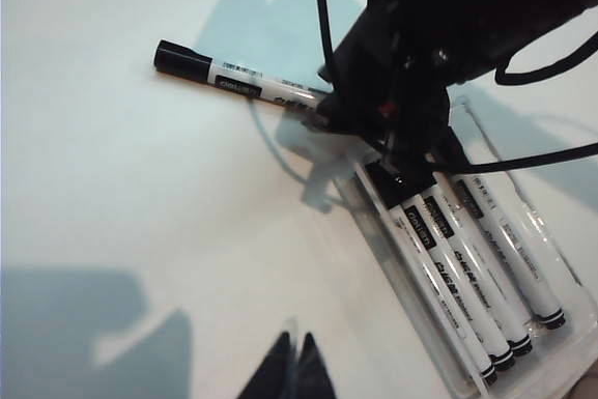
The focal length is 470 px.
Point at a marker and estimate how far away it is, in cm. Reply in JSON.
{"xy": [176, 59], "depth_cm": 27.4}
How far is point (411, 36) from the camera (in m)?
0.202
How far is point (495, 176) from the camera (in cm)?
32.0
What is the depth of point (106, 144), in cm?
25.7
